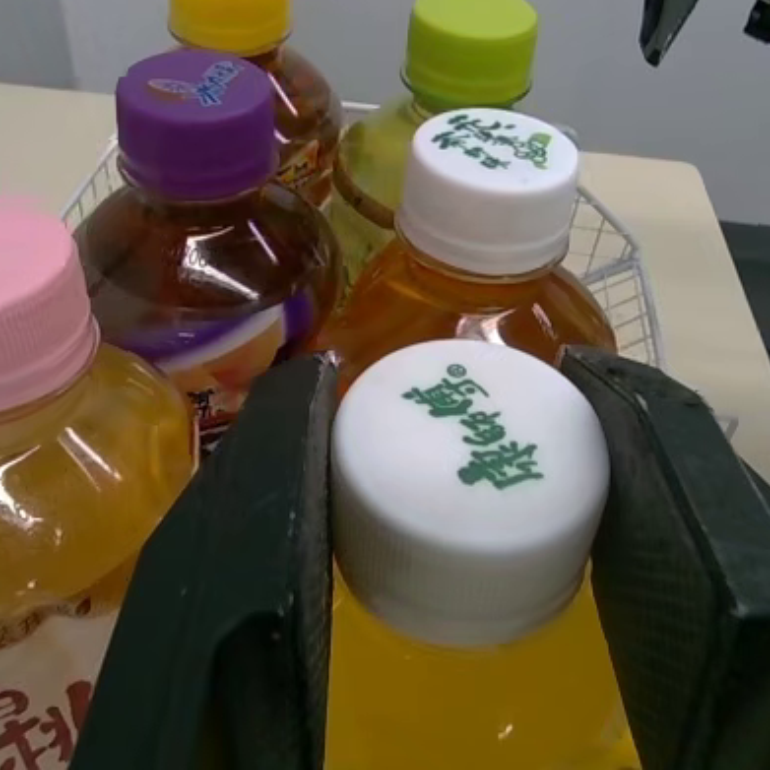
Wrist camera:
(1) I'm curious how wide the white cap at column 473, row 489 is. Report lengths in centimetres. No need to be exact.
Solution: 3cm or so.
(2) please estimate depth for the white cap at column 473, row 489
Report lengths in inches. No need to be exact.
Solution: Its depth is about 3in.
